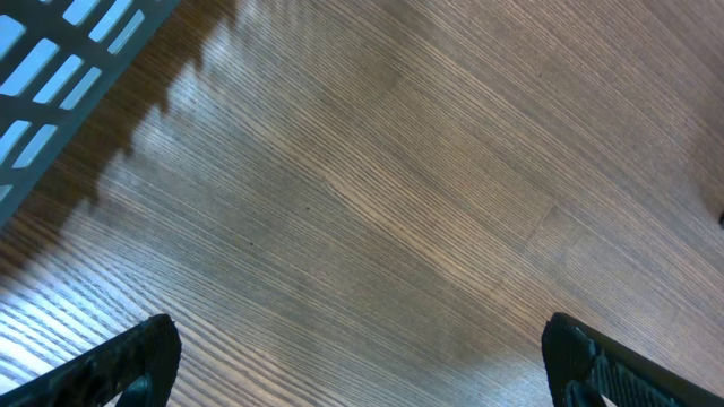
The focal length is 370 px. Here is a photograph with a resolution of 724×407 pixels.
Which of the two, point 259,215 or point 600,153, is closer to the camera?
point 259,215

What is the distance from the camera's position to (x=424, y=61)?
0.894ft

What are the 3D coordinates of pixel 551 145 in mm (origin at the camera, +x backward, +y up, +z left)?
(-297, 48, -153)

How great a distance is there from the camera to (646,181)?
1.040 ft

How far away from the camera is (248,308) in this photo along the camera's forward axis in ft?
0.842

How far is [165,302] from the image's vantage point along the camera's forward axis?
24.6 cm

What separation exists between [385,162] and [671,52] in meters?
0.274

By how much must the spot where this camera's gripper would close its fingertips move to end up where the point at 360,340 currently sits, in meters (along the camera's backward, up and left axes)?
(-0.178, -0.068, 0.001)

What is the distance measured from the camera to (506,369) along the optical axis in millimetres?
299

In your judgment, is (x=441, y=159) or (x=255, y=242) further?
(x=441, y=159)

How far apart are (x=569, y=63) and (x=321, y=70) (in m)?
0.202

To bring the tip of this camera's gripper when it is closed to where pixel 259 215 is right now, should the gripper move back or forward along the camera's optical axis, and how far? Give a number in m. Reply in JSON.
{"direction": "forward", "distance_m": 0.160}

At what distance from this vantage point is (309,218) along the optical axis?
262 mm

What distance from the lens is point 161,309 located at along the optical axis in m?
0.246

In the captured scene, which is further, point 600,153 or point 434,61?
point 600,153

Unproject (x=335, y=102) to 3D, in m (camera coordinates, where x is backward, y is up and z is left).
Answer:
(-0.261, 0.073, 0.020)

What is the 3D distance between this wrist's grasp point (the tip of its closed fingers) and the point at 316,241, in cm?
17.2

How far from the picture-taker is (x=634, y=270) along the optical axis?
0.319 meters

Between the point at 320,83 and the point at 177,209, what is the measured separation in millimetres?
131

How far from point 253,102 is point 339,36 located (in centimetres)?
7.7

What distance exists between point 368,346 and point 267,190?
13.7 cm

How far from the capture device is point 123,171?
0.237 metres

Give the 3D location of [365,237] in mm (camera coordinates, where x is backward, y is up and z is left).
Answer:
(-270, -25, -2)

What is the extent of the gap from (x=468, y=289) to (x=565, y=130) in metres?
0.152

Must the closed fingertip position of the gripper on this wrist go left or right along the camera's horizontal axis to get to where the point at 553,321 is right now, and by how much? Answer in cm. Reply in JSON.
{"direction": "right", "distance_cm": 4.8}
